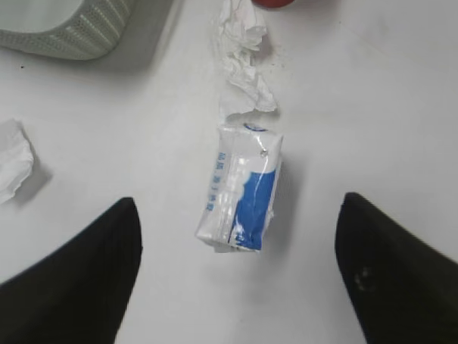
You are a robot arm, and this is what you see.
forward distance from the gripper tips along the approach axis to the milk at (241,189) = 70 millimetres.
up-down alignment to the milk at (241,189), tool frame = 28 millimetres down.
